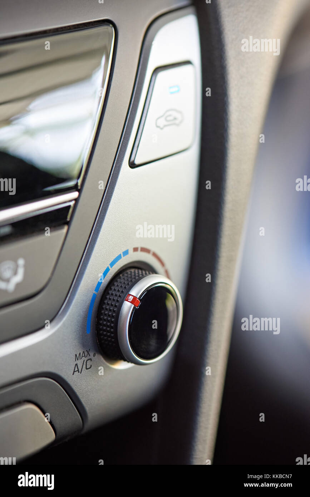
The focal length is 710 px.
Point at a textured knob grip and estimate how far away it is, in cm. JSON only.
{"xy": [113, 310], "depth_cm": 24.2}
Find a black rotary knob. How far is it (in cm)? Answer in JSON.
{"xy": [138, 317], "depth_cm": 24.3}
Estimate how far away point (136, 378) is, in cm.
26.7
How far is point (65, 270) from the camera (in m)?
0.234
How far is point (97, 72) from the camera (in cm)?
23.3
